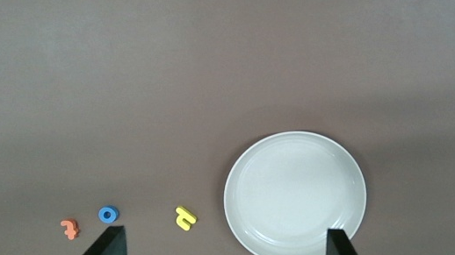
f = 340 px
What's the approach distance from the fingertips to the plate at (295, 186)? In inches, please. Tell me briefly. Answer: 12.5 inches in the pointing direction.
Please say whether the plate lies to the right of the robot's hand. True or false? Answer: True
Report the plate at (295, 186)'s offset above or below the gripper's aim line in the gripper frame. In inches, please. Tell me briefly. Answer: It's 3.3 inches down in the gripper's frame.
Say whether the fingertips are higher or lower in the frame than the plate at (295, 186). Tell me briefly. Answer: In the frame, the fingertips appear lower than the plate at (295, 186).
